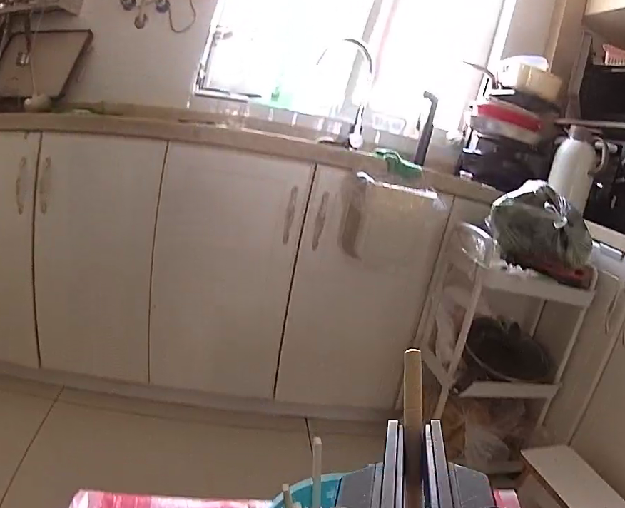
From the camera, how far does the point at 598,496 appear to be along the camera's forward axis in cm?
67.4

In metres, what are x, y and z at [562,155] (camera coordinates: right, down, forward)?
(0.739, -0.330, 1.164)

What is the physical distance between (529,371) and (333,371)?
54.5 cm

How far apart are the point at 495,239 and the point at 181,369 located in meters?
0.89

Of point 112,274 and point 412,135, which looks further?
point 412,135

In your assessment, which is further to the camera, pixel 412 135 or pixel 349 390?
pixel 412 135

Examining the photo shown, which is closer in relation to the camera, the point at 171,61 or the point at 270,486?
the point at 270,486

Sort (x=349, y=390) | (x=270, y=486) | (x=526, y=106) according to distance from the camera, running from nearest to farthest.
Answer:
(x=270, y=486) < (x=349, y=390) < (x=526, y=106)

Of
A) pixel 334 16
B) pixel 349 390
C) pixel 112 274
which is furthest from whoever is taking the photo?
pixel 334 16

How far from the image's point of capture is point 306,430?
1216 millimetres

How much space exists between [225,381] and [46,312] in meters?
0.57

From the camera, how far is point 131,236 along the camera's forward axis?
1055 millimetres

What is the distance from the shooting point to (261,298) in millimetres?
1129

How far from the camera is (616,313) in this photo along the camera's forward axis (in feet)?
2.89

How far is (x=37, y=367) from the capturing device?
111.7 centimetres

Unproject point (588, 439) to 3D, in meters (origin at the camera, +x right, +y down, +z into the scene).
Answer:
(0.686, 0.460, 0.874)

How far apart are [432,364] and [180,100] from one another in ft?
4.03

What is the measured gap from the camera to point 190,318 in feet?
3.70

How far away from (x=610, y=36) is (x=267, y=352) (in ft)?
5.88

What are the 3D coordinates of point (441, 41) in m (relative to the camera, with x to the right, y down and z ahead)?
(0.471, -0.878, 1.581)

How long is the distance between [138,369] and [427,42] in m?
1.54

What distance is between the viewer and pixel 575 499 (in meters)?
0.67

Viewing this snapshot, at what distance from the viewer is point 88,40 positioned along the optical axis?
1346 millimetres
